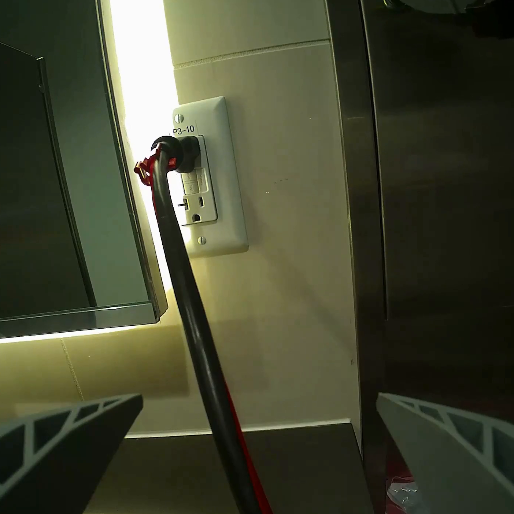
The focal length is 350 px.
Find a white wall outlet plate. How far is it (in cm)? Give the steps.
Pixel: (205, 196)
Endpoints: (191, 103), (215, 255)
Size in pixels = sqrt((215 - 191)**2 + (255 - 103)**2) = 154 px
Real size ~ 12.1 cm
Distance from the camera = focal length * real size / size in pixels = 350 * 12.1 / 154 = 27.5 cm
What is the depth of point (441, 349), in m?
0.32
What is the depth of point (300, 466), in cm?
30.2
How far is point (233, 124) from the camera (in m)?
0.27
